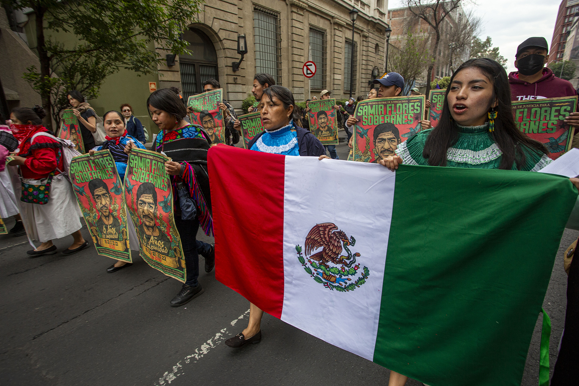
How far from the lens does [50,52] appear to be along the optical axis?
5.82m

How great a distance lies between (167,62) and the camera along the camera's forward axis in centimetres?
1078

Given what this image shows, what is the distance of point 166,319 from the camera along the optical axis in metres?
2.74

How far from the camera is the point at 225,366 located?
2.19 meters

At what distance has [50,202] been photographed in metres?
3.82

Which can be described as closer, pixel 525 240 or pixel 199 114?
pixel 525 240

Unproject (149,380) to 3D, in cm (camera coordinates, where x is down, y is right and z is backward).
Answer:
(135, -101, -209)

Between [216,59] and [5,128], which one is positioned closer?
[5,128]

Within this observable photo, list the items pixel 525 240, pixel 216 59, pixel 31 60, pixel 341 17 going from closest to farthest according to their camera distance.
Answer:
1. pixel 525 240
2. pixel 31 60
3. pixel 216 59
4. pixel 341 17

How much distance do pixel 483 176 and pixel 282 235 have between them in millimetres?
1225

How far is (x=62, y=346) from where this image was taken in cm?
244

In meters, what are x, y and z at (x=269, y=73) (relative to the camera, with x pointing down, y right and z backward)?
(-6.84, -1.17, -16.59)

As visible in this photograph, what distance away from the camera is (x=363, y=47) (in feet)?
85.2

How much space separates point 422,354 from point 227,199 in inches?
63.7

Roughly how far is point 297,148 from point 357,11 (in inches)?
864

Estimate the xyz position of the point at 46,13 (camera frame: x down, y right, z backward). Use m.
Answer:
(-4.53, -6.13, -7.31)

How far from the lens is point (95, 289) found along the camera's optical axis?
325 centimetres

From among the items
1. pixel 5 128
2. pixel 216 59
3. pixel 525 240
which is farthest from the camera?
pixel 216 59

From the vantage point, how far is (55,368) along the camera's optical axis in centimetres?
222

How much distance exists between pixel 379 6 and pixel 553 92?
31904 millimetres

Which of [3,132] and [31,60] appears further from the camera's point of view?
[31,60]

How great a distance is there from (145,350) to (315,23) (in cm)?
2092

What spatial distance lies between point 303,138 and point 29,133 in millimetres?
3834
